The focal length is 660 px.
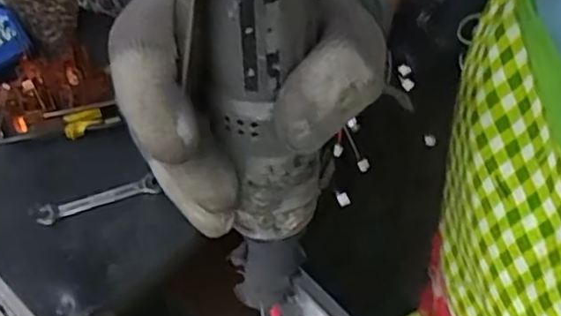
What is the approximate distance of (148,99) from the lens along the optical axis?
0.206 metres

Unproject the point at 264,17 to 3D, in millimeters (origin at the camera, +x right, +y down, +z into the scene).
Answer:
(-5, -42, 201)

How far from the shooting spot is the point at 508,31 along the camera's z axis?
22.2 cm

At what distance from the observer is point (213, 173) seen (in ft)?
0.761

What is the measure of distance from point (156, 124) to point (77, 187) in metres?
0.627

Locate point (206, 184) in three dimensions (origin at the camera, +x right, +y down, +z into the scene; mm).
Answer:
(-26, 10, 232)

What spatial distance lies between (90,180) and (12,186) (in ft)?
0.328

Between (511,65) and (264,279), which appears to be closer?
(511,65)

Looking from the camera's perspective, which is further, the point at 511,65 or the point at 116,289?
the point at 116,289

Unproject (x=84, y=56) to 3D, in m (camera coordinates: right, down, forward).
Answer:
(-0.293, -0.152, 0.965)

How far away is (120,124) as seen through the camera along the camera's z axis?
2.812 feet

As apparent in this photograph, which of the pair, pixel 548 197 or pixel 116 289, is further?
pixel 116 289

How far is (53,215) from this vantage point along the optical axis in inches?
30.36

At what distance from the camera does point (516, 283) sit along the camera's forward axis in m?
0.210

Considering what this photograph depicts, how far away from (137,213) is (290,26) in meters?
0.612

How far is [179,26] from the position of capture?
8.30 inches

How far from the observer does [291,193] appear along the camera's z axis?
9.70 inches

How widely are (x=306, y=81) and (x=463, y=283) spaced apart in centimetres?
10.8

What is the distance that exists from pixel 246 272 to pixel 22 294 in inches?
19.52

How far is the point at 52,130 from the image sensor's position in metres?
0.870

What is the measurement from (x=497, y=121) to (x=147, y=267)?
0.590 metres

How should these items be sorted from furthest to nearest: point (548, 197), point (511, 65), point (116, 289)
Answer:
point (116, 289), point (511, 65), point (548, 197)

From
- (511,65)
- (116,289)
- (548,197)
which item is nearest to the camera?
(548,197)
